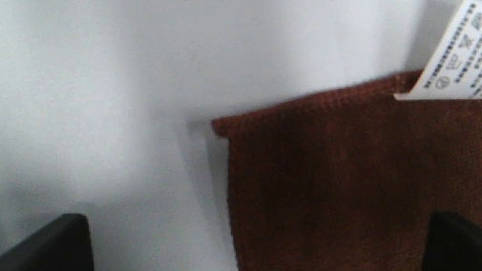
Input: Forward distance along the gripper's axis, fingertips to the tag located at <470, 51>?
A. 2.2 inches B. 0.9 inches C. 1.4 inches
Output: B. 0.9 inches
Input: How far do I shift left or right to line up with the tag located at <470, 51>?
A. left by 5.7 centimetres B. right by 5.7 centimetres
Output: B. right by 5.7 centimetres
